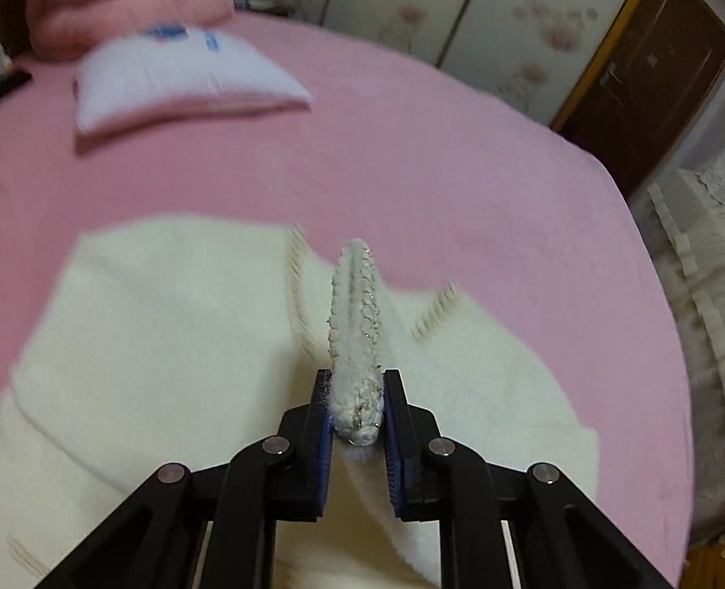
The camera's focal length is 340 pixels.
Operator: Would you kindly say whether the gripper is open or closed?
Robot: Closed, pinching some fabric
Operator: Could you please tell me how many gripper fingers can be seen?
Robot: There are two gripper fingers.
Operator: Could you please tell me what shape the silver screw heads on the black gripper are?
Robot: The silver screw heads are round.
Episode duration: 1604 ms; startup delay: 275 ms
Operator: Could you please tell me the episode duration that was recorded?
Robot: 1604 ms
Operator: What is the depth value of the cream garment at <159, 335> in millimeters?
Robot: Depth: 242 mm.
